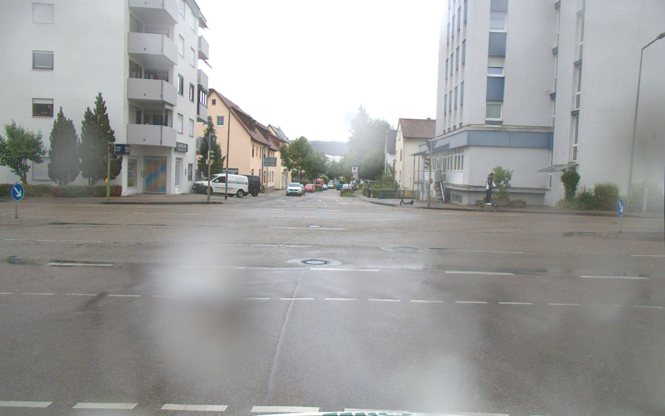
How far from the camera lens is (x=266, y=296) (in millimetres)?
9139

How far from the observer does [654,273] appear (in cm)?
1285

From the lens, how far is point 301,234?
18.4m

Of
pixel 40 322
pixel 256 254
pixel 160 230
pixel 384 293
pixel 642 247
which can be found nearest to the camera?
pixel 40 322

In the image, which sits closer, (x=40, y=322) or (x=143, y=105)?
(x=40, y=322)

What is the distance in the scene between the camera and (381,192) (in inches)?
2969

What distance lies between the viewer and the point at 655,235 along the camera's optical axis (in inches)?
753

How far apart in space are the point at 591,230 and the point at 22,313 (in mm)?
19620

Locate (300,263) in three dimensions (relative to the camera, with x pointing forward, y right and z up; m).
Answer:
(12.93, -0.87, -1.29)

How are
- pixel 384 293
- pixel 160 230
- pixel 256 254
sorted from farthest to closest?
pixel 160 230 > pixel 256 254 > pixel 384 293

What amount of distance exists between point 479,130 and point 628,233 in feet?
60.3

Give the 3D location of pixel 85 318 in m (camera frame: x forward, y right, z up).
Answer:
(7.44, -3.36, -1.44)

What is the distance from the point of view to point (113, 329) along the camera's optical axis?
22.9ft

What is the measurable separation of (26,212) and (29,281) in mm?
11683

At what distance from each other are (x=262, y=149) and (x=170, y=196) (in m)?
38.6

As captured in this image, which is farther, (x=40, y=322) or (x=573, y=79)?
(x=573, y=79)

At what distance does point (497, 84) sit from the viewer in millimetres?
37052

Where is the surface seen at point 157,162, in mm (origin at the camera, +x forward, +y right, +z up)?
(39570, -12793, 2847)

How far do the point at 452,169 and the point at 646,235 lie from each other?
2433 centimetres

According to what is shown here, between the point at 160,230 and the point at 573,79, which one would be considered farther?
the point at 573,79

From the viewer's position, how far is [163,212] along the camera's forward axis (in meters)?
25.3

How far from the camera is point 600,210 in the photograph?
29.9 m

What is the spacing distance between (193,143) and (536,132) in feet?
88.3
